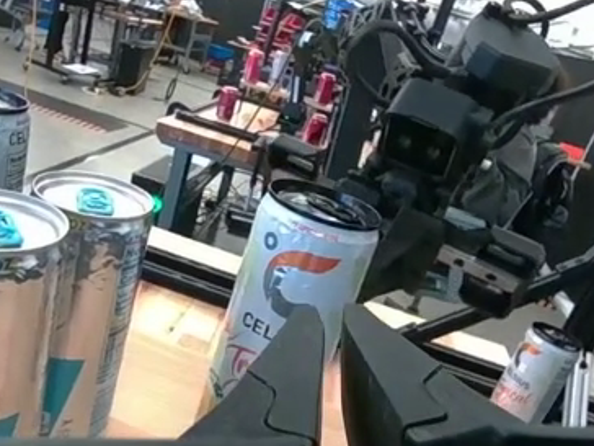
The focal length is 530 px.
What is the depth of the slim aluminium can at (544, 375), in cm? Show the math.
Actual size ≈ 5.8 cm
Endpoints: (513, 358), (562, 386)
Size in pixels = √((562 - 513)² + (386 - 358)²) = 56 px
Distance from the camera = focal length × actual size / size in pixels = 530 × 5.8 / 56 = 54.9 cm
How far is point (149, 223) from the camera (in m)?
0.241
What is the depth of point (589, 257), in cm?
65.1
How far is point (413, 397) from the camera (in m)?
0.067
